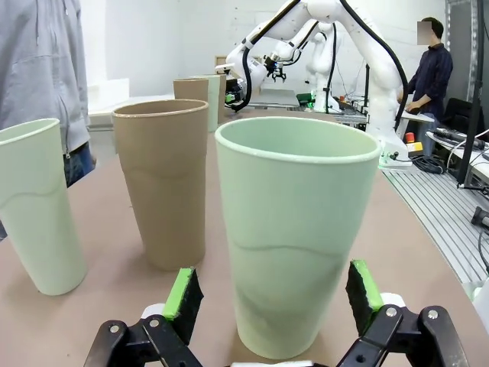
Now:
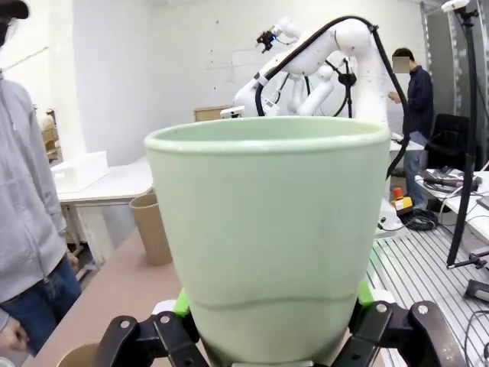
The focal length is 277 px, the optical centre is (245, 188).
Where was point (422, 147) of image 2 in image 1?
[431, 119]
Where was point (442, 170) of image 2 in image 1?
[451, 131]
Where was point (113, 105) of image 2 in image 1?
[137, 44]
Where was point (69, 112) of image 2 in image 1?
[95, 42]
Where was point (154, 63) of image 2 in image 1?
[179, 13]
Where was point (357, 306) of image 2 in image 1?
on the gripper
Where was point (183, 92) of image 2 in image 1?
[204, 44]
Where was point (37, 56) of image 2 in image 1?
out of view
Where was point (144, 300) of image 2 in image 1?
hidden
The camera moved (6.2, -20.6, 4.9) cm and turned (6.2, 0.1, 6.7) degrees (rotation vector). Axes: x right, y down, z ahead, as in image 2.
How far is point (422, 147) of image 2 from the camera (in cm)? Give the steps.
Match in image 1: (431, 119)
Lens distortion: too large to triangulate
Depth ≈ 191.9 cm
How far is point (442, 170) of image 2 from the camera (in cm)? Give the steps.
Match in image 1: (451, 131)
Lens distortion: too large to triangulate
Depth ≈ 109.4 cm
